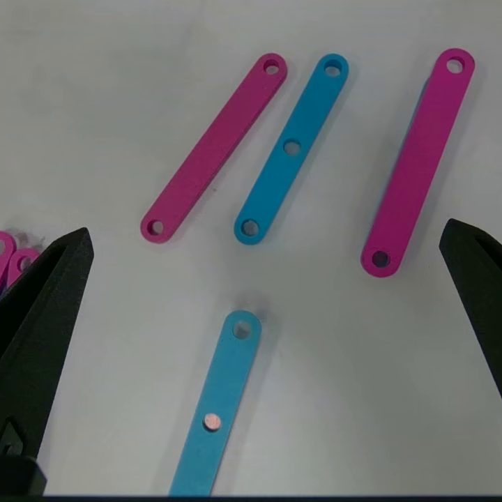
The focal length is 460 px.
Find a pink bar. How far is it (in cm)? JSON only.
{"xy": [447, 84], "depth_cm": 23.9}
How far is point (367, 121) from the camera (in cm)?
25.3
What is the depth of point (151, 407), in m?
0.247
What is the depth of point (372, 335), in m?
0.239
